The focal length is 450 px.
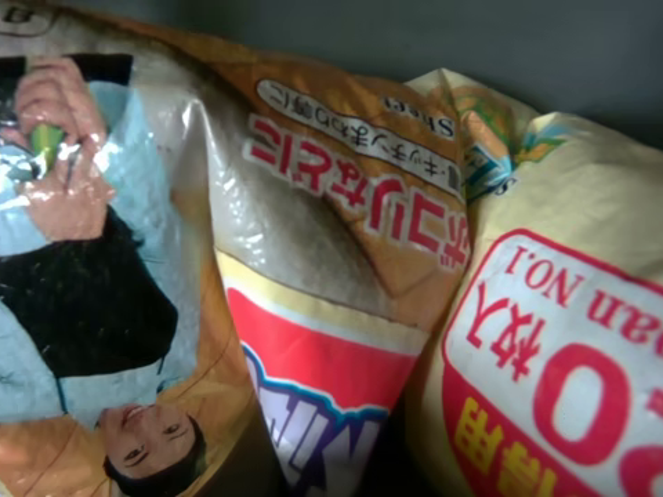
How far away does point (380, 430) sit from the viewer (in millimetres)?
76

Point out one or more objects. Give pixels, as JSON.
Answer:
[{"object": "red label", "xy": [339, 354]}, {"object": "person", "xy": [76, 262]}]

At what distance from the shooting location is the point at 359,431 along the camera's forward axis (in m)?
0.071

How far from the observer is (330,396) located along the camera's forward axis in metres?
0.071

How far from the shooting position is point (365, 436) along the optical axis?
0.228 feet

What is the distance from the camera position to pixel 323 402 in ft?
0.231

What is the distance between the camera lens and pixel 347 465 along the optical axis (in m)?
0.064

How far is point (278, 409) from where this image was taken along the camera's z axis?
0.070m

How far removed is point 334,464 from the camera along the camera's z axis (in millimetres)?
69
